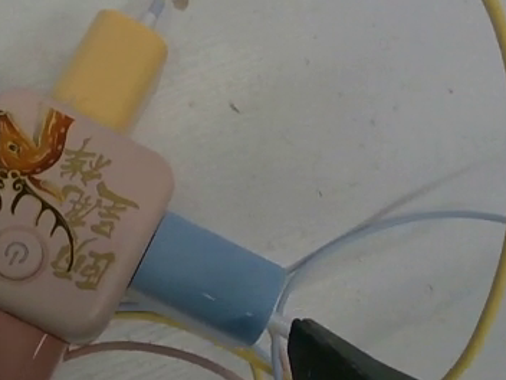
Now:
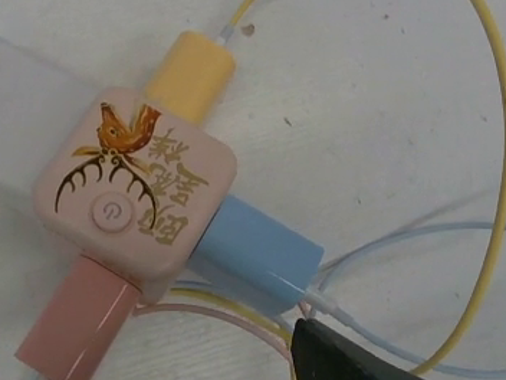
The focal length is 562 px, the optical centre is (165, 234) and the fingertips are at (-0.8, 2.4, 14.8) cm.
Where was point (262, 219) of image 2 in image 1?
[209, 239]
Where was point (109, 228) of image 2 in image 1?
[14, 275]
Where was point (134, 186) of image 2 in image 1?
[44, 217]
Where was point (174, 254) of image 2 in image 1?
[101, 300]
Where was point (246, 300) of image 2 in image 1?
[198, 329]
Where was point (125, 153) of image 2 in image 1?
[30, 174]
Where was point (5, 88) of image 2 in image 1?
out of view
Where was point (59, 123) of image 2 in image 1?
out of view
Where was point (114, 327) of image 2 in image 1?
out of view
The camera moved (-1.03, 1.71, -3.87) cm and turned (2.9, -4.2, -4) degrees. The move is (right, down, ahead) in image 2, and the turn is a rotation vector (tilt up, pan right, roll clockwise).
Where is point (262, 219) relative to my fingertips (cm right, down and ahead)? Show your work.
Match in image 1: (209, 239)
Lens distortion: small
Corrected for the turn = (209, 239) rotated by (-2.9, 4.2, 4) degrees = (249, 272)
Parallax in y = 272 − 219 = 53 px
Pixels from centre = 272 − 234 = 38 px
Depth = (focal length × move down − pixels from centre × move ahead) / parallax = (562 × 1.71 − 38 × (-3.87)) / 53 = (961.02 − (-147.06)) / 53 = 1108.08 / 53 = 20.9 cm
Right of the camera = (x − centre x) × depth / focal length = (262 − 165) × 20.9 / 562 = 3.6 cm
Down from the camera = (y − centre y) × depth / focal length = (219 − 234) × 20.9 / 562 = -0.6 cm
Offset = (right, down, depth) − fingertips = (3.6, -0.6, 20.9) − (-0.8, 2.4, 14.8) = (4.4, -3.0, 6.1) cm
If I closed now, would that point be between the fingertips? no
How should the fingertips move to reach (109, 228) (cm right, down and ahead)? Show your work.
Match in image 1: (14, 275)
Lens distortion: small
Corrected for the turn = (14, 275) rotated by (-2.9, 4.2, 4) degrees = (53, 294)
Parallax in y = 294 − 228 = 66 px
Pixels from centre = 294 − 234 = 60 px
Depth = (focal length × move down − pixels from centre × move ahead) / parallax = (562 × 1.71 − 60 × (-3.87)) / 66 = (961.02 − (-232.2)) / 66 = 1193.22 / 66 = 18.1 cm
Right of the camera = (x − centre x) × depth / focal length = (109 − 165) × 18.1 / 562 = -1.8 cm
Down from the camera = (y − centre y) × depth / focal length = (228 − 234) × 18.1 / 562 = -0.2 cm
Offset = (right, down, depth) − fingertips = (-1.8, -0.2, 18.1) − (-0.8, 2.4, 14.8) = (-1.0, -2.6, 3.3) cm
If I closed now, would that point be between the fingertips? no
